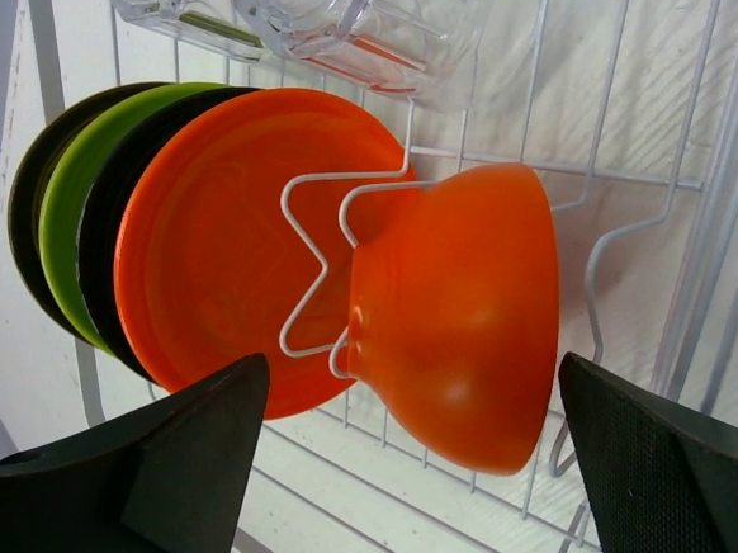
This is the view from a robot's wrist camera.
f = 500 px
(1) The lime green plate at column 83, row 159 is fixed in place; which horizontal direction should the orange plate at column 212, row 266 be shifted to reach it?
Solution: left
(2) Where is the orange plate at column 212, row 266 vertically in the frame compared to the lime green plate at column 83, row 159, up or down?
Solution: down
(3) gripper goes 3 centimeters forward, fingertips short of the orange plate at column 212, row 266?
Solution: Yes.
